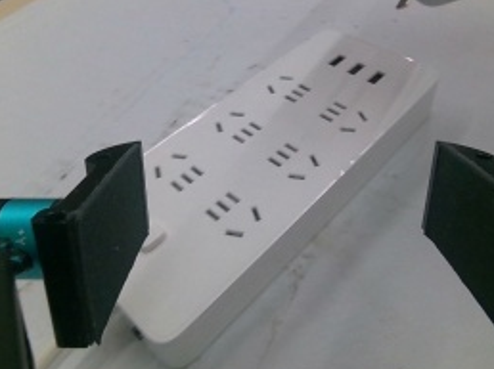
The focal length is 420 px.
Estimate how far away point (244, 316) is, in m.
0.185
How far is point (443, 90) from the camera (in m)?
0.280
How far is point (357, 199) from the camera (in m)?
0.223
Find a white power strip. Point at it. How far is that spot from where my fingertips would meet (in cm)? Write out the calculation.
Where the fingertips would meet: pixel (284, 192), depth ≈ 11.4 cm
White power strip: pixel (255, 173), depth ≈ 20.2 cm
Forward = object depth - fingertip depth = 20.2 - 11.4 = 8.8 cm
Right of the fingertips ≈ -0.7 cm
Down from the fingertips ≈ -0.3 cm
Total distance = sqrt(forward^2 + right^2 + down^2) = sqrt(8.8^2 + (-0.7)^2 + (-0.3)^2) = 8.8 cm
